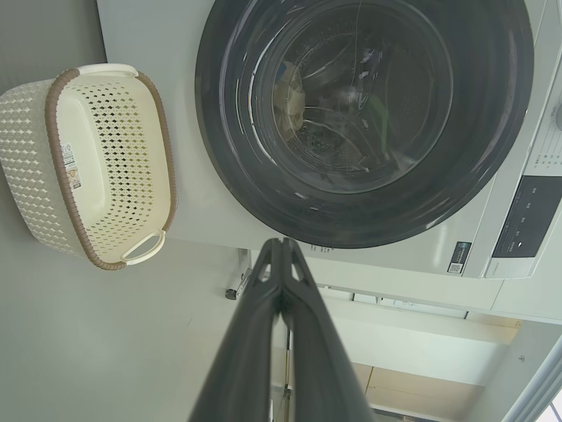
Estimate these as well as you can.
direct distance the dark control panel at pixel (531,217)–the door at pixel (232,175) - 491 millimetres
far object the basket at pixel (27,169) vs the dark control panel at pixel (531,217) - The dark control panel
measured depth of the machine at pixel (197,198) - 550 millimetres
